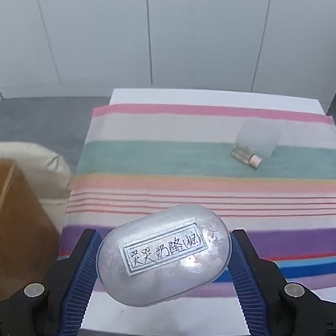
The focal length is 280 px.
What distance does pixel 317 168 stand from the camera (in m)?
0.53

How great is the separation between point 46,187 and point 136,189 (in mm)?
176

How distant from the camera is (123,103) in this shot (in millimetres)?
639

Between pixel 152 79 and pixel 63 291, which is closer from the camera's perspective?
pixel 63 291

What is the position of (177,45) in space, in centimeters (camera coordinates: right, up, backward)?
(4.0, 51.2, -108.5)

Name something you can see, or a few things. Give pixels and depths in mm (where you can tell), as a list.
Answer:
- clear oval plastic case [163, 261]
- striped cloth [209, 195]: 490 mm

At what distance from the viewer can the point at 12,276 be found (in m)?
0.29

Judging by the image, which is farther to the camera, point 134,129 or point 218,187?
point 134,129

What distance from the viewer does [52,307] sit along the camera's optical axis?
0.234ft

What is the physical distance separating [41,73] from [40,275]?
117.5 centimetres

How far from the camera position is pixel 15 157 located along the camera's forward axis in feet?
1.51

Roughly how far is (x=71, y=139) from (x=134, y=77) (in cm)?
40.7

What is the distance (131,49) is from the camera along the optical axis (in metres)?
1.12

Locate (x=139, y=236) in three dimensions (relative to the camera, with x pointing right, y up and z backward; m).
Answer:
(-0.013, -0.031, -0.122)

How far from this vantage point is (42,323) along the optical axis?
6.6cm

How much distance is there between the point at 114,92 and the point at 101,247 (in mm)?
597

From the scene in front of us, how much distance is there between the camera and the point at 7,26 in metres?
1.02

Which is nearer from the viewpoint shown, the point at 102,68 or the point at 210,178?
the point at 210,178
